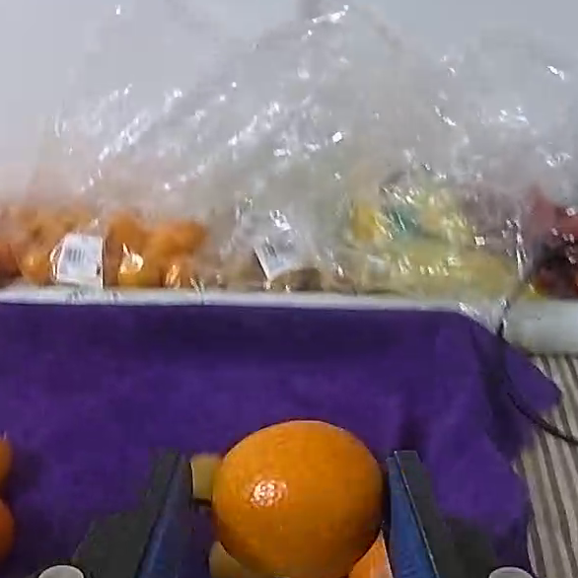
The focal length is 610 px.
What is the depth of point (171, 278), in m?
0.42
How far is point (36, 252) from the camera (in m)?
0.47
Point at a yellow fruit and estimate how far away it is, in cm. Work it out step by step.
Pixel: (299, 494)
Edges: (218, 469), (379, 530)
Apparent size = √((379 - 218)² + (530 - 469)²) = 172 px
Physical size ≈ 3.2 cm
Depth = focal length · physical size / apparent size = 610 · 3.2 / 172 = 11.3 cm
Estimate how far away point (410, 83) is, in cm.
37.0
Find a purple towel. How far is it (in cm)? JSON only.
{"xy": [85, 388], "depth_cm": 35.1}
